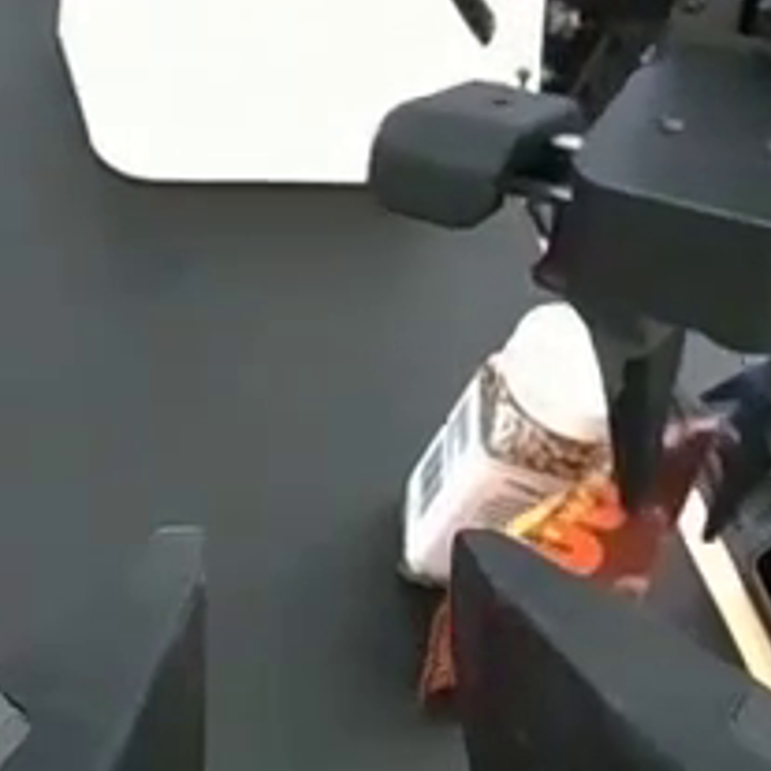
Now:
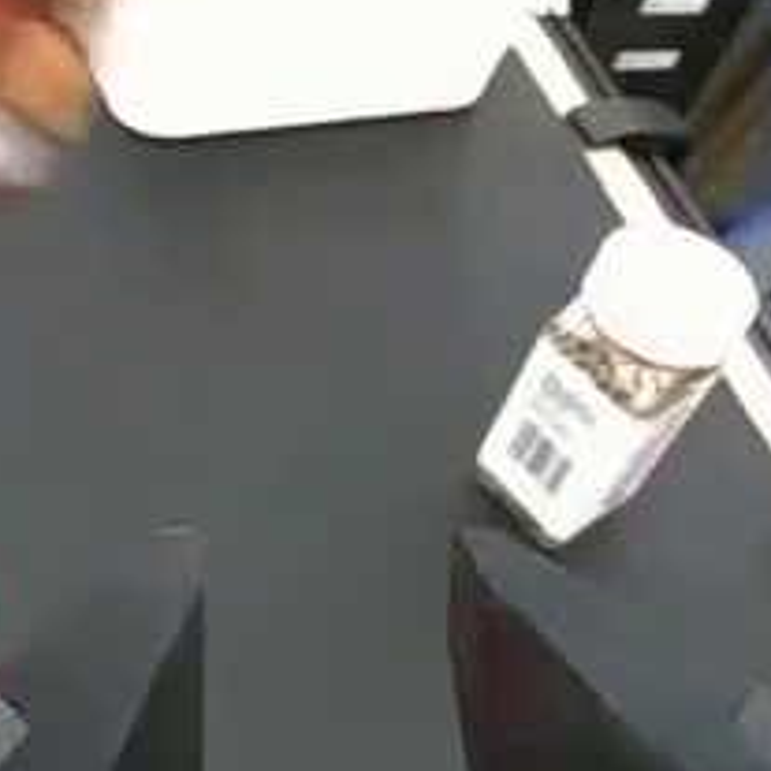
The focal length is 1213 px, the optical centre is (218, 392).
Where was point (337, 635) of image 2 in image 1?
[253, 673]
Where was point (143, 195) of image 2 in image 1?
[114, 231]
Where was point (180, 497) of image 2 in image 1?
[118, 525]
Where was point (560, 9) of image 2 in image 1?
hidden
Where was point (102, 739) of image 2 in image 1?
on the gripper
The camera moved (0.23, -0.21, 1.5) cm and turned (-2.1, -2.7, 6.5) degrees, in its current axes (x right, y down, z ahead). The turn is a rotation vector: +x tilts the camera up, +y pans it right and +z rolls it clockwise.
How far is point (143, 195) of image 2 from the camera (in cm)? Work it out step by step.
Same point in image 1: (114, 231)
Lens distortion: small
With the camera's turn undone = (114, 231) rotated by (2.1, 2.7, -6.5) degrees = (151, 196)
Disparity in x = 151 - 143 = 8 px, too small to triangulate
Depth by eye ≈ 49.1 cm
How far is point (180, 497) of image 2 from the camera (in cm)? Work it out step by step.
Same point in image 1: (118, 525)
Lens distortion: small
With the camera's turn undone = (118, 525) rotated by (2.1, 2.7, -6.5) degrees = (189, 487)
Disparity in y = 487 - 497 = -10 px
Pixels from centre = 487 - 392 = 95 px
Depth = (focal length × move down - pixels from centre × move ahead) / disparity = (1213 × (-0.21) - 95 × 1.5) / (-10) = (-254.73 - 142.5) / (-10) = -397.23 / (-10) = 39.7 cm
